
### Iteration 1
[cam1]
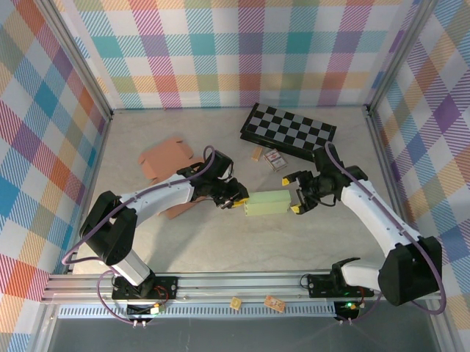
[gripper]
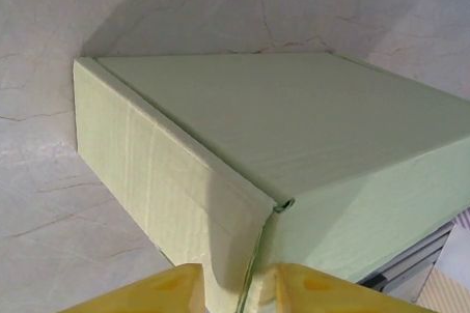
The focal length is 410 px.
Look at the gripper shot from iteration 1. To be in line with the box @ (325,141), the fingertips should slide 2.4 cm right.
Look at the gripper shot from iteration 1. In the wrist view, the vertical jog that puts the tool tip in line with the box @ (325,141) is 2.0 cm up.

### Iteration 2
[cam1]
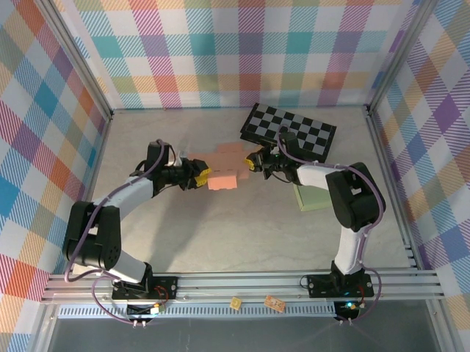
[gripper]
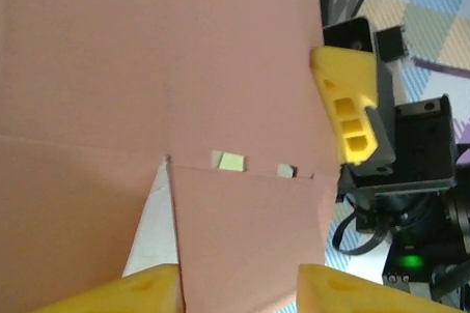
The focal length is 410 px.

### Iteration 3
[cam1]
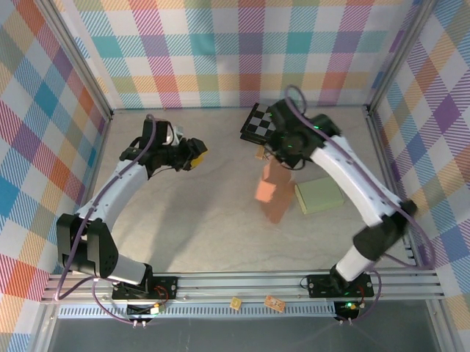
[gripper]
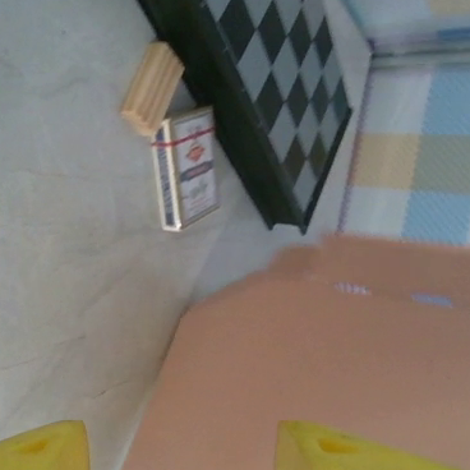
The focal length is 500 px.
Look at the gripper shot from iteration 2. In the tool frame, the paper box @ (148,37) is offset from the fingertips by 2.2 cm left, 4.9 cm up and 3.3 cm forward.
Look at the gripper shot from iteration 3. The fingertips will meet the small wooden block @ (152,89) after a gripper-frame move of 1.8 cm left, 2.5 cm up and 30.1 cm forward.
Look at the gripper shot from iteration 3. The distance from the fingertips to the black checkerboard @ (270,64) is 39.4 cm.
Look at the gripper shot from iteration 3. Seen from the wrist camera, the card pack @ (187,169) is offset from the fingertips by 0.7 cm right.
